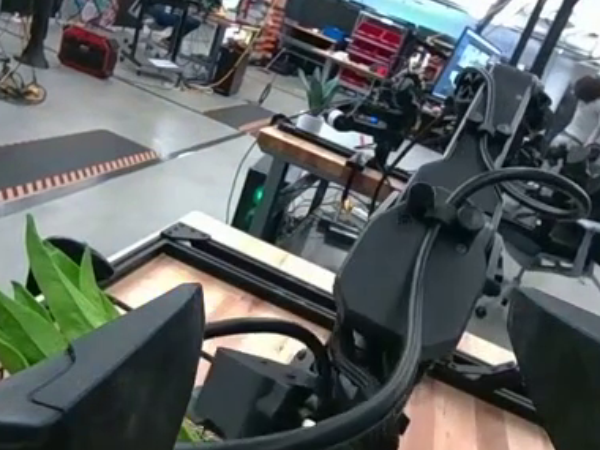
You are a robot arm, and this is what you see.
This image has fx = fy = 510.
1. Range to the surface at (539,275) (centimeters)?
Estimated at 387.7cm.
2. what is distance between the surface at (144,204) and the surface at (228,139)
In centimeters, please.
approx 194.0cm
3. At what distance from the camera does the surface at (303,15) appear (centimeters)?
Roughly 562.9cm from the viewpoint.
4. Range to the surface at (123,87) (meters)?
5.252m from the camera.
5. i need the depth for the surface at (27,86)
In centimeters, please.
The camera is 396.4cm from the surface at (27,86).
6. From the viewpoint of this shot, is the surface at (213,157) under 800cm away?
Yes.
